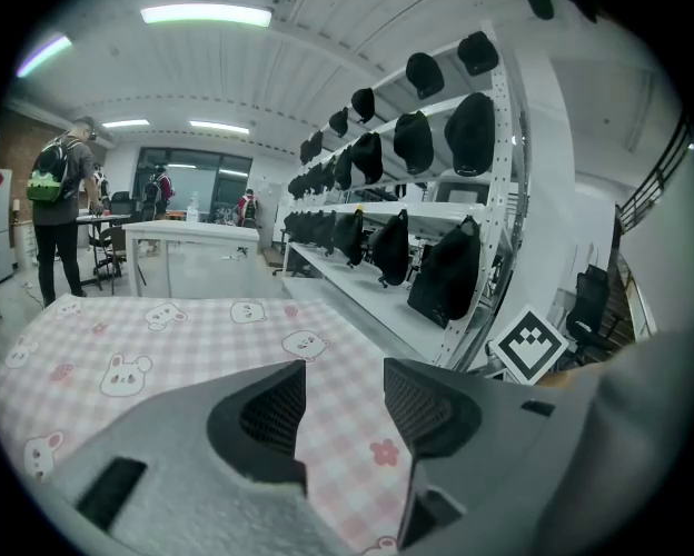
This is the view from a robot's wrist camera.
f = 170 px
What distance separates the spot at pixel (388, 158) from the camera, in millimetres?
Roughly 944 millimetres
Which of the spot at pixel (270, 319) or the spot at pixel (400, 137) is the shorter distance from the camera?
The spot at pixel (270, 319)
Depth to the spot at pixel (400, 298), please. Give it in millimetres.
Roughly 811 millimetres
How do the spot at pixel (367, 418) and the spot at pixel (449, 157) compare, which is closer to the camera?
The spot at pixel (367, 418)
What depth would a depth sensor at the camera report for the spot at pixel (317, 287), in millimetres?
Roughly 1984 millimetres
